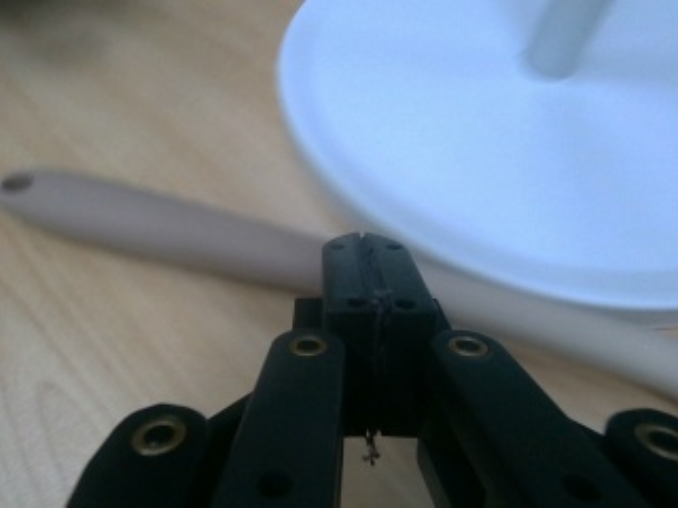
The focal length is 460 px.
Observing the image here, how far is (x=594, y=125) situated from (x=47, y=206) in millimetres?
183

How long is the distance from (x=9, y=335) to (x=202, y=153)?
3.30 inches

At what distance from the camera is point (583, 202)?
0.480 ft

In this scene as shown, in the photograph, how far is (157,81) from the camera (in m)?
0.186

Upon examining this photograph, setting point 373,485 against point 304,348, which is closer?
point 304,348

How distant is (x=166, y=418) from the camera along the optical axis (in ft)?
0.196

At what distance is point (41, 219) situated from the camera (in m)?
0.138

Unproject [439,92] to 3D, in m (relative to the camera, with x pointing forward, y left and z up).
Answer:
(0.171, -0.037, 0.060)

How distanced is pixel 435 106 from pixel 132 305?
4.80 inches

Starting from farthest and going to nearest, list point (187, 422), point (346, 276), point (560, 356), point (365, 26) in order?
point (365, 26) > point (560, 356) > point (346, 276) > point (187, 422)

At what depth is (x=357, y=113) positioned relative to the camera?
16.4 centimetres

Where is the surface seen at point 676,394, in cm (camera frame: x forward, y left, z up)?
(10.0, -7.1, -3.0)

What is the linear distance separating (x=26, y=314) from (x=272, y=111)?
4.30 inches

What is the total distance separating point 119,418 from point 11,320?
0.046 metres

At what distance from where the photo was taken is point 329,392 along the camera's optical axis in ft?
0.206

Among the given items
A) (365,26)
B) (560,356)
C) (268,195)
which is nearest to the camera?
(560,356)

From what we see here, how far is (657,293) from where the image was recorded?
12.8 cm

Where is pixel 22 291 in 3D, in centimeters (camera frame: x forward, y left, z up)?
(13.2, 9.5, -1.1)

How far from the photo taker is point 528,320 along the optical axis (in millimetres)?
109

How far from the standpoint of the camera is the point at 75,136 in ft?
0.549

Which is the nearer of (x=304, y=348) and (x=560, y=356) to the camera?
(x=304, y=348)

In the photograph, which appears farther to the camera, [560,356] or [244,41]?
[244,41]
